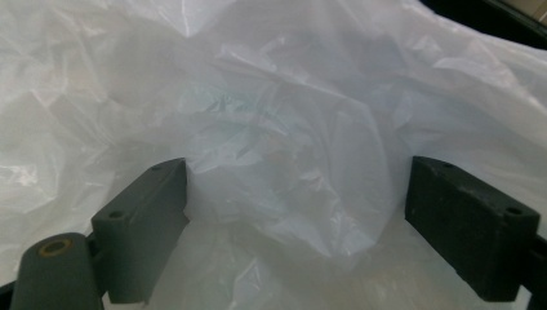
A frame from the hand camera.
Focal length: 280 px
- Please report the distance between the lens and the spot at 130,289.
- 6.6cm
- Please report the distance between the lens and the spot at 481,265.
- 6.8cm
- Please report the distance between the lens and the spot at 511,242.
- 6.4cm
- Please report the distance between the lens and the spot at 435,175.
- 8.4cm
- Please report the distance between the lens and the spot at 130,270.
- 6.5cm
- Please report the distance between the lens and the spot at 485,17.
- 51.6cm
